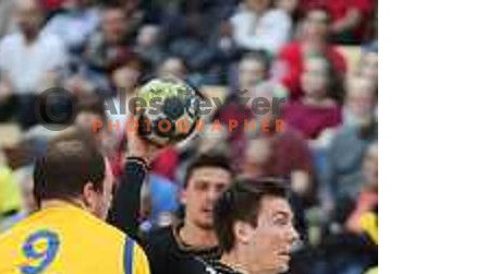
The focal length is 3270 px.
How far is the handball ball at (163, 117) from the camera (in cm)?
1172.7
